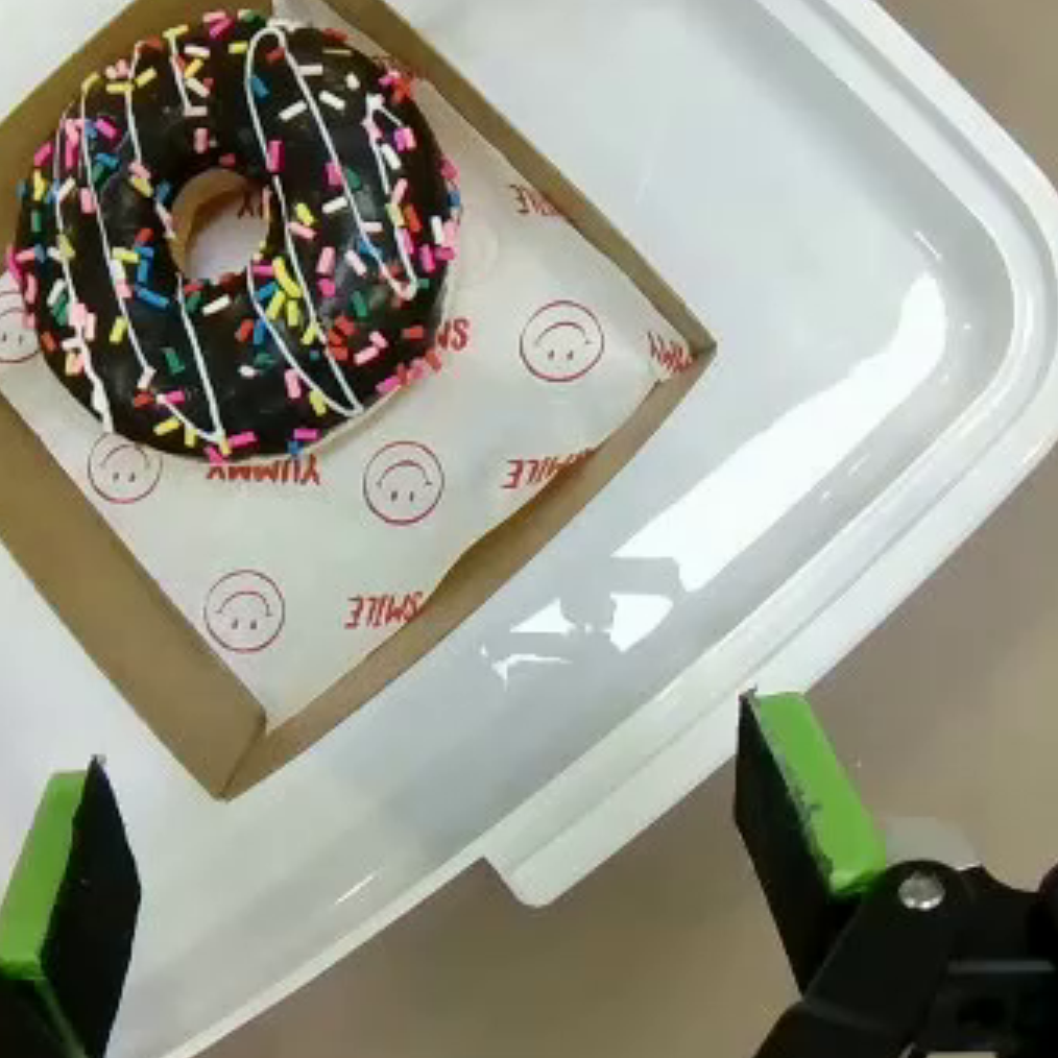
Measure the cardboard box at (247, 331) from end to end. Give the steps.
Real size ≈ 14.6 cm
Endpoints: (31, 96), (488, 594)
Size in pixels = sqrt((488 - 31)^2 + (594 - 96)^2) = 676 px
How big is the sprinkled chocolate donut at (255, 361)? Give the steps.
Real size ≈ 8.8 cm
Endpoints: (202, 450), (266, 20)
Size in pixels = sqrt((266 - 202)^2 + (450 - 20)^2) = 435 px
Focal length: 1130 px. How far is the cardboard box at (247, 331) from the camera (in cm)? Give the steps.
Distance = focal length * real size / size in pixels = 1130 * 14.6 / 676 = 24.4 cm
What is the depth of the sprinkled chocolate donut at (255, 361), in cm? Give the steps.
Distance = focal length * real size / size in pixels = 1130 * 8.8 / 435 = 22.9 cm
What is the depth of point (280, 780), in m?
0.238
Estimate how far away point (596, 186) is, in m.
0.245
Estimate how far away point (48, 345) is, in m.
0.225
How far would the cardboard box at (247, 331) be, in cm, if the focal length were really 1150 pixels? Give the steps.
Distance = focal length * real size / size in pixels = 1150 * 14.6 / 676 = 24.8 cm
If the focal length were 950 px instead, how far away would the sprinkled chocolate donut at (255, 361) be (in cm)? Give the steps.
Distance = focal length * real size / size in pixels = 950 * 8.8 / 435 = 19.2 cm
